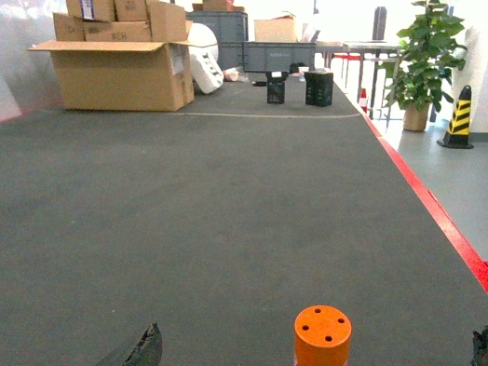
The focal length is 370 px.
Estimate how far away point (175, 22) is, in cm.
140.6
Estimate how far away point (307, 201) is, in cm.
69.8
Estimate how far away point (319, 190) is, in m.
0.748
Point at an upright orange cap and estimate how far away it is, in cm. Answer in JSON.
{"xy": [322, 358], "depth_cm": 27.5}
